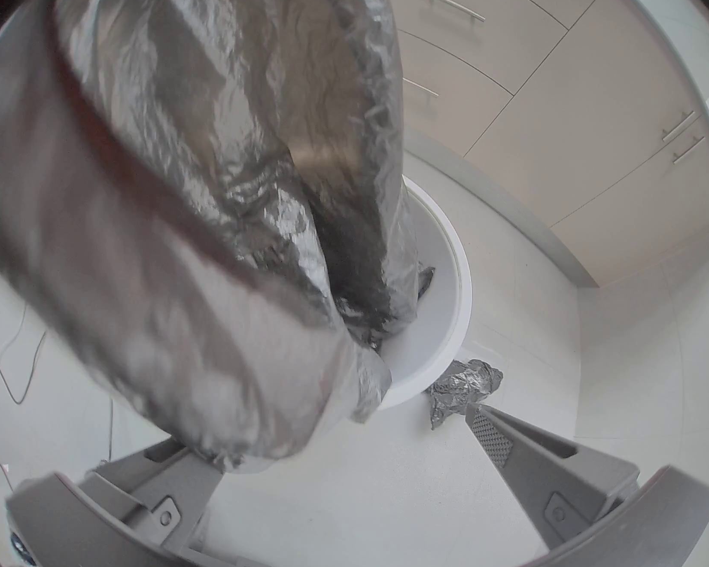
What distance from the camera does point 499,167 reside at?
527 mm

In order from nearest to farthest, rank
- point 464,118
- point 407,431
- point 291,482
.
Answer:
point 291,482 → point 407,431 → point 464,118

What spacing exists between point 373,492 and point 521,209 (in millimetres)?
867

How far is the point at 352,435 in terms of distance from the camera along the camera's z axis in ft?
1.083

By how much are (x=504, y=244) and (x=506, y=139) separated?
12.77 inches

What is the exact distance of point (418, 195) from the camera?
0.218 metres

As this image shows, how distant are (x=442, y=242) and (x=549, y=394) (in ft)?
2.243

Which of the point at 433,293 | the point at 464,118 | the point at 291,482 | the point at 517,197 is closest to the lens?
the point at 433,293

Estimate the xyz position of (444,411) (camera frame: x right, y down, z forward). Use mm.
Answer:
(150, 209, 316)

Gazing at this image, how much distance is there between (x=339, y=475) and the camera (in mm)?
298

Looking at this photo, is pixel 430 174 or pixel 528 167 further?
pixel 430 174

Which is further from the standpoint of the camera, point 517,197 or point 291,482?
point 517,197

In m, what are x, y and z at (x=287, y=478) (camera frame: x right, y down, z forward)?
(-0.111, 0.315, 0.275)

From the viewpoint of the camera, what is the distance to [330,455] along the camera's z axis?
1.012ft

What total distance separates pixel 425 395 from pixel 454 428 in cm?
11.1

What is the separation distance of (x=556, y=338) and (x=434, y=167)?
711mm

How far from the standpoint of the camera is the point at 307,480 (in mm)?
282

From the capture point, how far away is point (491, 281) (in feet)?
1.821

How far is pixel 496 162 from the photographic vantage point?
0.518 metres

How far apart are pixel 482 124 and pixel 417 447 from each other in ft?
2.492

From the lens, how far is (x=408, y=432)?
14.03 inches

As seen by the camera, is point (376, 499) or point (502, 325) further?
point (502, 325)

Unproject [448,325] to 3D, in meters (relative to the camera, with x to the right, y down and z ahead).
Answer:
(0.081, 0.036, 0.179)
